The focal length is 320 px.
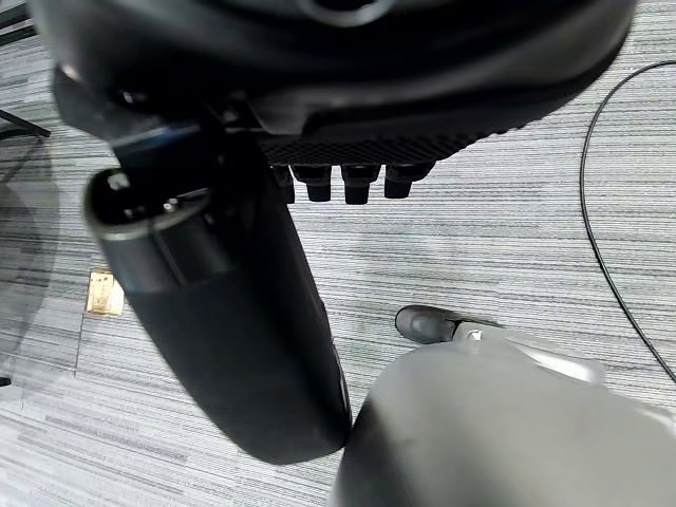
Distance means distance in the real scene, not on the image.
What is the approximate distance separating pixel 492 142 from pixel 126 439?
3.339ft

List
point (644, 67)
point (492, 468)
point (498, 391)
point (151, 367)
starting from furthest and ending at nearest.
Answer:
point (151, 367) > point (644, 67) > point (498, 391) > point (492, 468)

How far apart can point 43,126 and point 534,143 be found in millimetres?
1333

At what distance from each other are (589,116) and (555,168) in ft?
0.364

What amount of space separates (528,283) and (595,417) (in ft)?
1.671

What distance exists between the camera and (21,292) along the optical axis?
887mm

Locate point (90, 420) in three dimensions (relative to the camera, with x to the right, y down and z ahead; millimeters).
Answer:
(-591, 378, 763)

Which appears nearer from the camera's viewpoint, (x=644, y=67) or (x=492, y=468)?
(x=492, y=468)

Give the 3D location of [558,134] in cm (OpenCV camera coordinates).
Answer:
(40.8, -23.7, 58.7)

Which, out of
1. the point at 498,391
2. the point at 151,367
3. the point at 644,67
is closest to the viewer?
the point at 498,391

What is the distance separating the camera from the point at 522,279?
570mm

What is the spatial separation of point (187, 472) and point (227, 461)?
0.100 m

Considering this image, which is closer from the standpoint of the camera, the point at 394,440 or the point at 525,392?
the point at 394,440

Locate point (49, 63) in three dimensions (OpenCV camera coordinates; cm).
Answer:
(-92.8, -64.5, 101.5)

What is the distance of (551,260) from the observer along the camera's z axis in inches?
22.16

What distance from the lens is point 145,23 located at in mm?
43

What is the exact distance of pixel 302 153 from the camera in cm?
7.3

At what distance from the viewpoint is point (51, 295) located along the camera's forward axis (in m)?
0.854

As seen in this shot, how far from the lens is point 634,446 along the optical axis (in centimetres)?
11.0

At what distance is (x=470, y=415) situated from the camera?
10.3cm

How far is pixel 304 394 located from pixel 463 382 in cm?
7.3

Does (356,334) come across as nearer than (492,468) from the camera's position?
No

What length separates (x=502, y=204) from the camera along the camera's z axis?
59.4cm
